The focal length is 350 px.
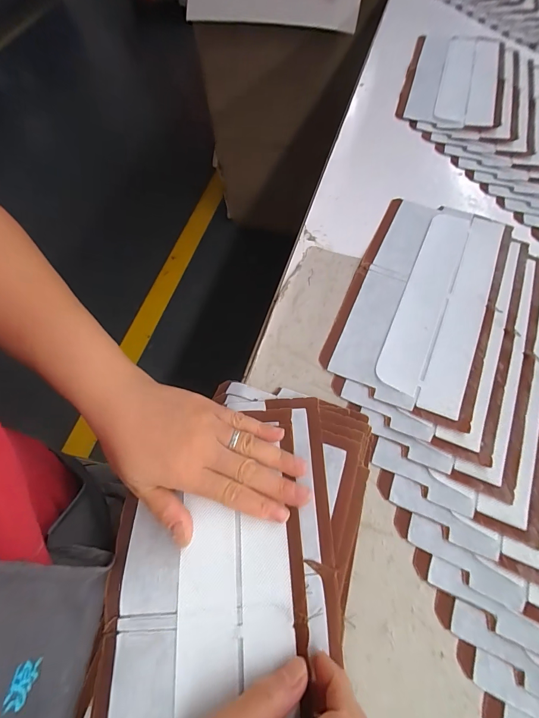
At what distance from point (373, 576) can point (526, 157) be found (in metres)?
0.452

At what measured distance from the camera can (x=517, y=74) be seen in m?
0.457

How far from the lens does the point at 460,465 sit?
0.254 meters

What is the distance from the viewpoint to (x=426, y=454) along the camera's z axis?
26.0cm

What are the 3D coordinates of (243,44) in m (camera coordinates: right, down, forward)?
(-0.060, -0.732, 0.823)

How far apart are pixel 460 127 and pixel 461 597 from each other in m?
0.483

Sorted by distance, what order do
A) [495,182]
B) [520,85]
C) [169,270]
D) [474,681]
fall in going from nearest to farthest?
[474,681], [495,182], [520,85], [169,270]

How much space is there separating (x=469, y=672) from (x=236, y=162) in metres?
1.470

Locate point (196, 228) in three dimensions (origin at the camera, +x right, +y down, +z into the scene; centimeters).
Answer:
(-31.3, -55.7, 150.7)

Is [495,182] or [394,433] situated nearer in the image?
[394,433]

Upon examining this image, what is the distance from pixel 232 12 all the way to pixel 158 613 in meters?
0.996

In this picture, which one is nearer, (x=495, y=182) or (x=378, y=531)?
(x=378, y=531)

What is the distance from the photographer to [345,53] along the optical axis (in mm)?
760

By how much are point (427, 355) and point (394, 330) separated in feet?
0.113

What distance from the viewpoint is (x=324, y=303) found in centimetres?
32.8

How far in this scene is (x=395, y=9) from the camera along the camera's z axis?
552mm

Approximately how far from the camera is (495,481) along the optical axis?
24.6 centimetres

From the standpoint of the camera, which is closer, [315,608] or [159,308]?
[315,608]

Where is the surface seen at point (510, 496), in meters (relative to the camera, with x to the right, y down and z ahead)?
(0.165, 0.094, 0.242)

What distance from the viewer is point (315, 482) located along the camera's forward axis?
9.77 inches

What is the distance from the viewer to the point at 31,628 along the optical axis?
14.9cm

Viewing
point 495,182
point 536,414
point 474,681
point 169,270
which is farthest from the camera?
point 169,270

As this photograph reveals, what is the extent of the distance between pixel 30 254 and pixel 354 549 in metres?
0.315
